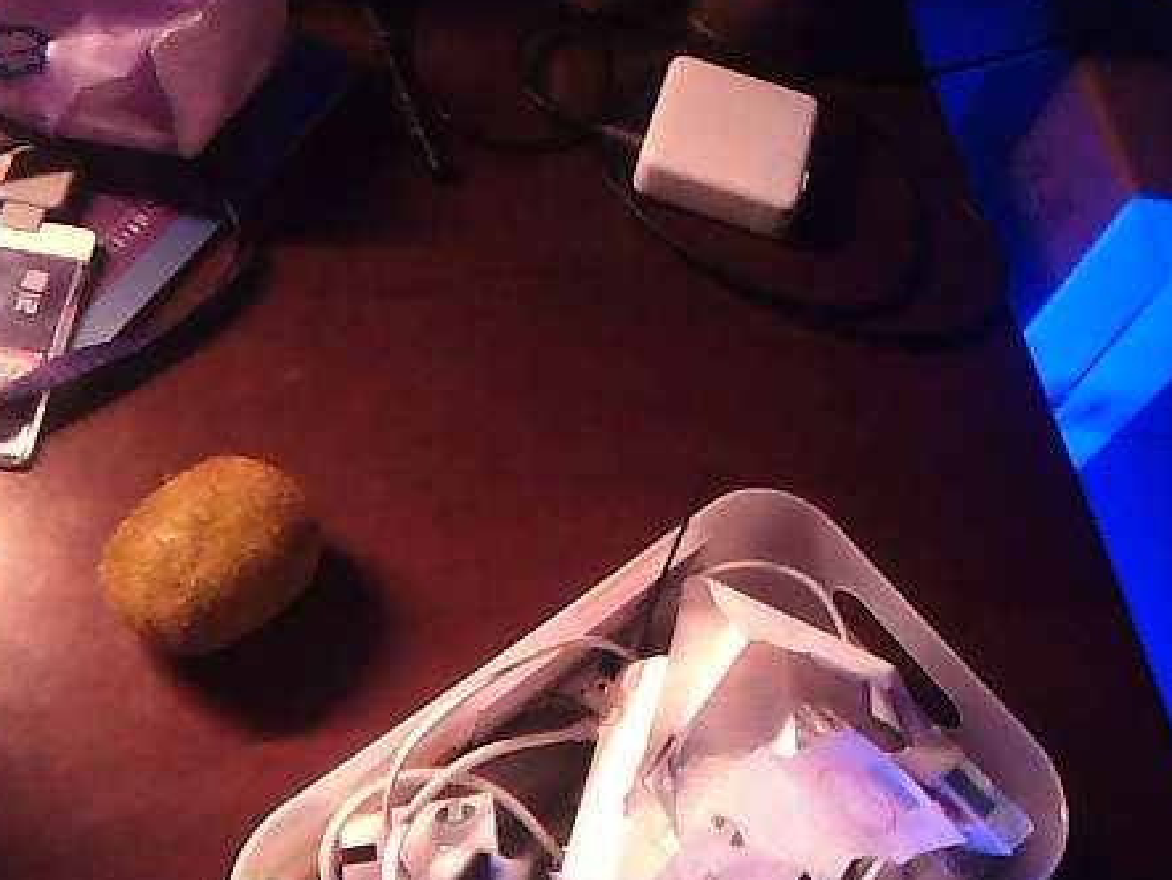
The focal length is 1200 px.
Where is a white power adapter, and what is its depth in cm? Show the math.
Location: (727, 139)
Edges: (650, 119), (806, 171)
Size in the image = √((806 − 650)² + (171 − 119)²) = 164 px
Real size ≈ 7.9 cm
Distance = focal length × real size ÷ size in the image = 1200 × 7.9 ÷ 164 = 57.8 cm
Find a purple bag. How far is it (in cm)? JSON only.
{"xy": [86, 19], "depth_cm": 47.4}
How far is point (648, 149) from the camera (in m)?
0.568
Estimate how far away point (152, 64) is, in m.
0.464
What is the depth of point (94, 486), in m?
0.454
